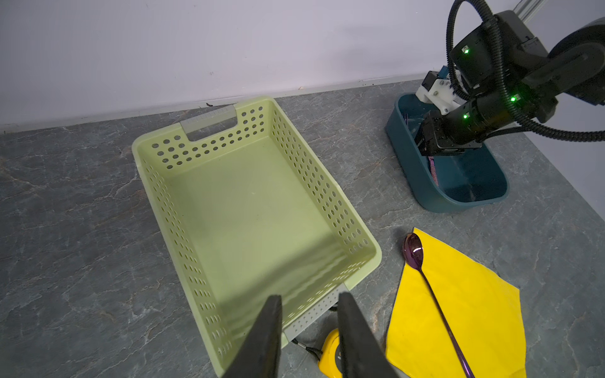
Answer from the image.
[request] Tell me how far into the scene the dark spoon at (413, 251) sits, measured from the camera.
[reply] ~0.343 meters
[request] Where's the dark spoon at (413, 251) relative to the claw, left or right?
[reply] right
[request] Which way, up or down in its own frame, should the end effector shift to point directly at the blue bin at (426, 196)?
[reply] down
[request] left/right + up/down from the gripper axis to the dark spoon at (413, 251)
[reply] 0.176 meters to the right and 0.153 meters down
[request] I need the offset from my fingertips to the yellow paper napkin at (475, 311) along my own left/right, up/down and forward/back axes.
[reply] 0.268 meters to the right, 0.226 meters down and 0.152 meters forward
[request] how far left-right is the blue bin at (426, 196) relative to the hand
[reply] 0.218 meters to the right
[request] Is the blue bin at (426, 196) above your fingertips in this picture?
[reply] yes
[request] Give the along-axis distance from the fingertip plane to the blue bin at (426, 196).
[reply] ~0.268 meters
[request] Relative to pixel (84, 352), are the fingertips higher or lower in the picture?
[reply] higher
